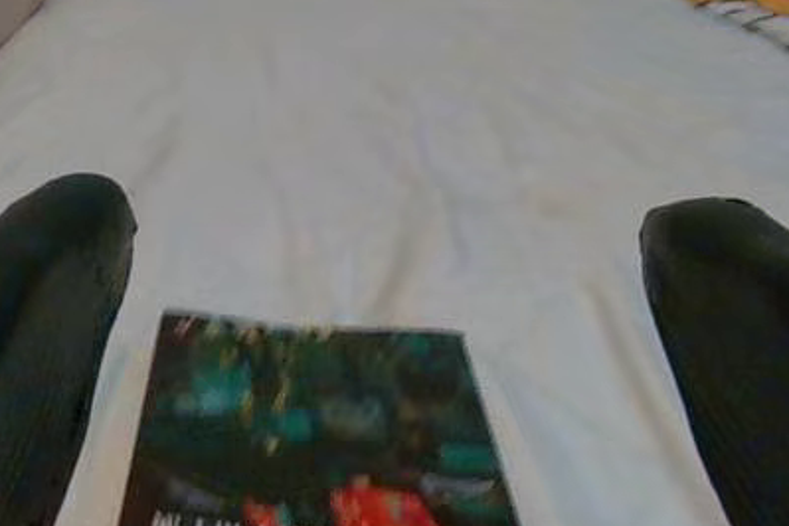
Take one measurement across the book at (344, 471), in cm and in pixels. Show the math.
Real size: about 14.6 cm
Endpoints: (131, 471), (501, 471)
Size in pixels = 501 - 131 = 370 px
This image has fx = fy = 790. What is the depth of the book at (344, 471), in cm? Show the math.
Distance = focal length * real size / size in pixels = 790 * 14.6 / 370 = 31.2 cm
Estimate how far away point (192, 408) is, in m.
0.33
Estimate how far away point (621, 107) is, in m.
0.68
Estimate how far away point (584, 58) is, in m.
0.79
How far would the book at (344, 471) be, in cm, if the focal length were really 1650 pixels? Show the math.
Distance = focal length * real size / size in pixels = 1650 * 14.6 / 370 = 65.1 cm
